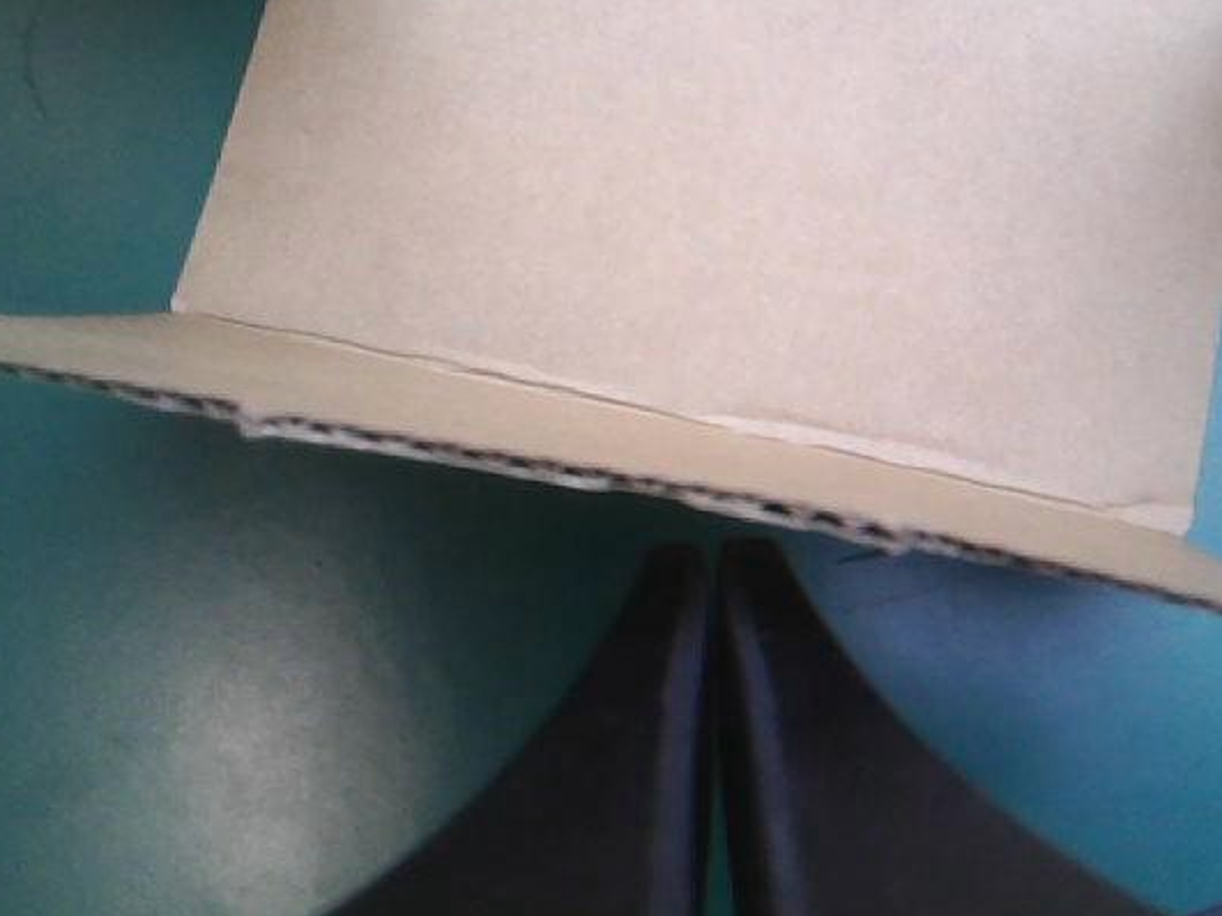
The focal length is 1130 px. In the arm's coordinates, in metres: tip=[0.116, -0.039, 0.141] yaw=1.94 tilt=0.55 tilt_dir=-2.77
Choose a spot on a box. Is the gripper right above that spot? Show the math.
Box: at (788, 176)
Where the gripper would land: (711, 593)
Offset right in the picture ≈ 0.016 m
Offset up in the picture ≈ 0.073 m
Picture right, in the arm's axes = (cos(yaw), sin(yaw)) = (cos(1.94), sin(1.94)) = (-0.361, 0.933)
Picture up, in the arm's axes = (-sin(yaw), cos(yaw)) = (-0.933, -0.361)
Move = offset right · picture right + offset up · picture up = 0.016 · (-0.361, 0.933) + 0.073 · (-0.933, -0.361) = (-0.074, -0.011) m
Goal = tip + move = (0.116, -0.039) + (-0.074, -0.011) = (0.042, -0.050) m
Length of the move = √((-0.074)² + (-0.011)²) = 0.075 m
Lined up (within 0.02 m)? 0.075 ≥ 0.02, so no
